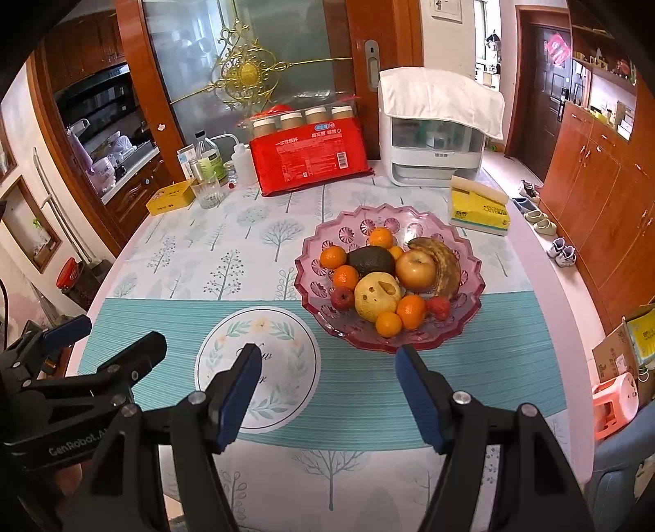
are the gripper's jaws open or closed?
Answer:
open
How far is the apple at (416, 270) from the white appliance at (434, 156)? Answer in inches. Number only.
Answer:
12.8
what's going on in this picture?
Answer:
two black grippers reach over a dining table with a pink bowl of fruit, a red pack, some bottles and a white appliance, with a kitchen and hallway behind.
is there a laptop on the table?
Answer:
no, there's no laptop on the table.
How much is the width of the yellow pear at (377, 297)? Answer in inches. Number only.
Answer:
2.8
